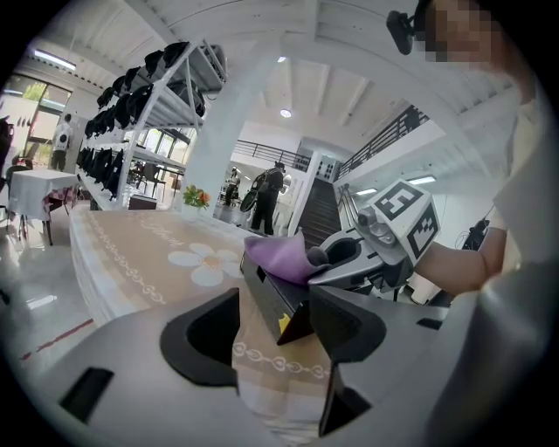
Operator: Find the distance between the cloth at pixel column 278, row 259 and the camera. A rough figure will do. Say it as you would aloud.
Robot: One hundred eighty-eight millimetres
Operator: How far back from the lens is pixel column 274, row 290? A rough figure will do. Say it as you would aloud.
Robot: One hundred seventy-two millimetres
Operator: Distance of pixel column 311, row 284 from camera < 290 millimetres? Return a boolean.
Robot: True
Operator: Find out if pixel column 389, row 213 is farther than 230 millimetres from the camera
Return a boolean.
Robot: False
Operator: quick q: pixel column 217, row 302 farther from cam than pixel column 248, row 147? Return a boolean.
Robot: False
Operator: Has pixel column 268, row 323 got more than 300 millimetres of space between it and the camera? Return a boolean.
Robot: False
